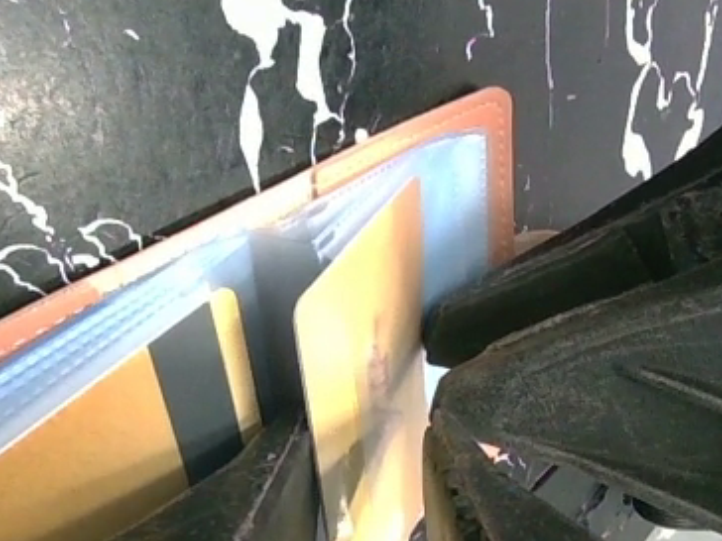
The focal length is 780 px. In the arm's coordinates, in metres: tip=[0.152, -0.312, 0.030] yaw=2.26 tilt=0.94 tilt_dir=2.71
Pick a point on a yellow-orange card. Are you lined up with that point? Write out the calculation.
Yellow-orange card: pixel (360, 347)
Going straight down, the gripper lands at: (369, 427)
Gap right in the picture ≈ -0.001 m
Gap up in the picture ≈ 0.018 m
Picture right, in the arm's axes = (cos(yaw), sin(yaw)) = (cos(2.26), sin(2.26)) = (-0.636, 0.772)
Picture up, in the arm's axes = (-sin(yaw), cos(yaw)) = (-0.772, -0.636)
Move = gap right · picture right + gap up · picture up = -0.001 · (-0.636, 0.772) + 0.018 · (-0.772, -0.636) = (-0.013, -0.012) m
Target = tip + move = (0.152, -0.312) + (-0.013, -0.012) = (0.139, -0.324) m
Length of the move = √((-0.013)² + (-0.012)²) = 0.018 m
Lined up (within 0.02 m)? 0.018 < 0.02, so yes
